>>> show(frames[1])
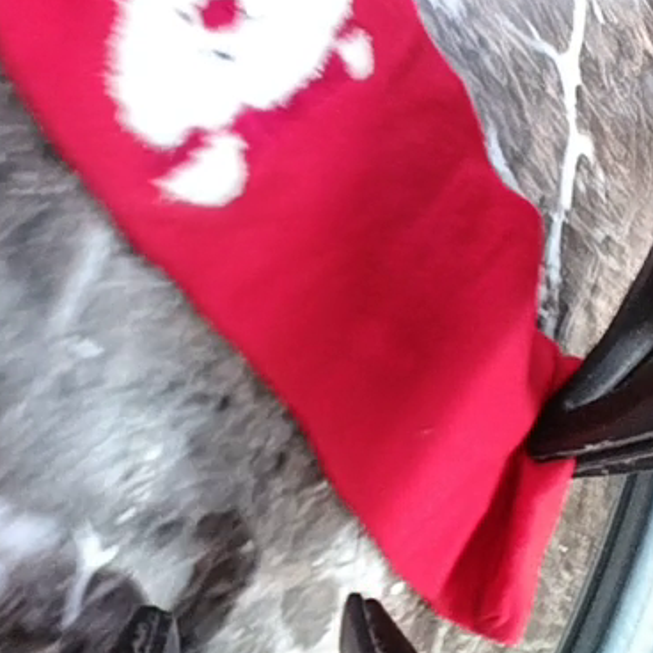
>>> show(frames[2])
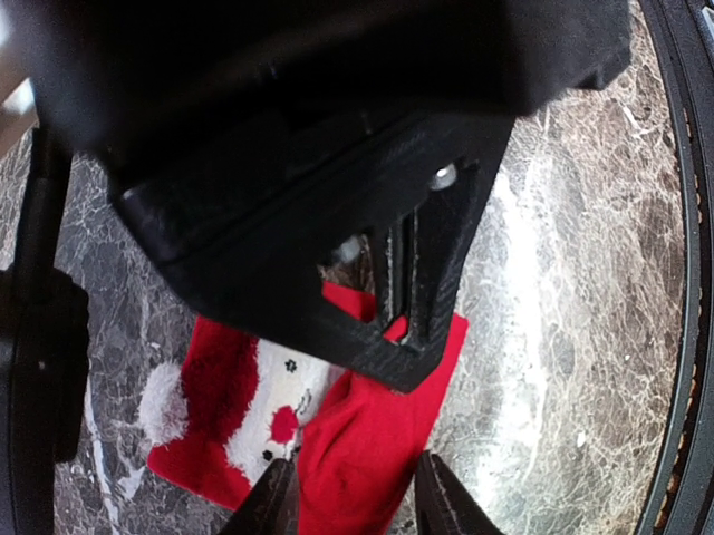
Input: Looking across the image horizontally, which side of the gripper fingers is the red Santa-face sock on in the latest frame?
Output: Left.
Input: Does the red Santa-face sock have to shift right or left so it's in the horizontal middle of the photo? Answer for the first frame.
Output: Right.
